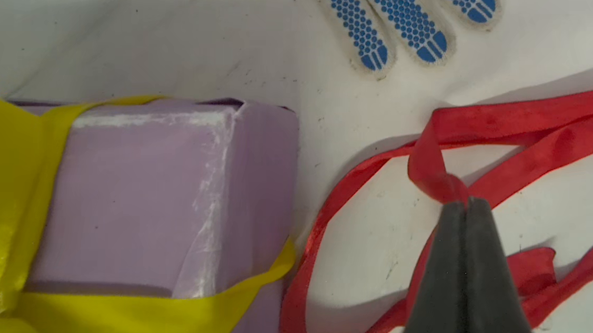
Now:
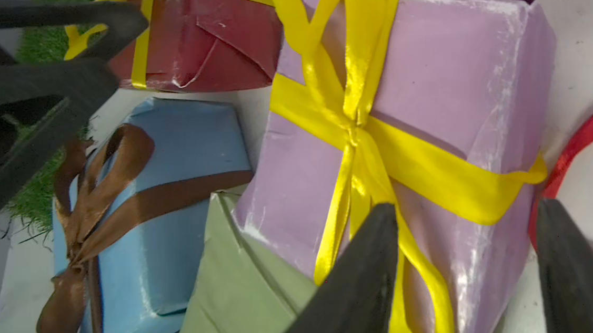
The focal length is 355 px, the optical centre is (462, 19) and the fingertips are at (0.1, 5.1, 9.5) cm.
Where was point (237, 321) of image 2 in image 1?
out of view
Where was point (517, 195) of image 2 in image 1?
[252, 303]
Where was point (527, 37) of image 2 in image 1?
[237, 142]
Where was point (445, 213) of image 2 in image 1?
out of view
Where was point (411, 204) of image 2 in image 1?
out of view
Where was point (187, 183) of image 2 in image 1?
out of view
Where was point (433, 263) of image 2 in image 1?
out of view
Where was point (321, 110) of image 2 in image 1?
out of view
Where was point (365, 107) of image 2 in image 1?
[13, 284]
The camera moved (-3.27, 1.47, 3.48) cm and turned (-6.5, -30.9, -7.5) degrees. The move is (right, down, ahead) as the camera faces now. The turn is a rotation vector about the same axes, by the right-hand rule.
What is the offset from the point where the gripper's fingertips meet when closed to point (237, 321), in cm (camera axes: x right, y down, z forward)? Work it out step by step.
Same point in image 1: out of view, so can't triangulate
Depth by eye ≈ 19.1 cm
Right of the camera ≈ -12.1 cm
Down from the camera ≈ 15.3 cm
From the fingertips = (right, down, depth) - fingertips = (-12.1, 15.3, 19.1) - (0.1, 5.1, 9.5) = (-12.2, 10.2, 9.6) cm
Would the fingertips close on that exact spot? no
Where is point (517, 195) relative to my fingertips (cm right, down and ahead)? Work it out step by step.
Same point in image 1: (252, 303)
Lens distortion: small
Without the rotation = (252, 303) rotated by (6.5, 30.9, 7.5) degrees = (445, 194)
Parallax in x = 445 - 517 = -72 px
Pixels from centre = 445 - 462 = -17 px
Depth = (focal length × move right - pixels from centre × move ahead) / parallax = (355 × (-3.27) - (-17) × 3.48) / (-72) = (-1160.85 - (-59.16)) / (-72) = -1101.69 / (-72) = 15.3 cm
Right of the camera ≈ 2.4 cm
Down from the camera ≈ 7.1 cm
From the fingertips = (right, down, depth) - fingertips = (2.4, 7.1, 15.3) - (0.1, 5.1, 9.5) = (2.3, 2.0, 5.8) cm
Would the fingertips close on that exact spot? no
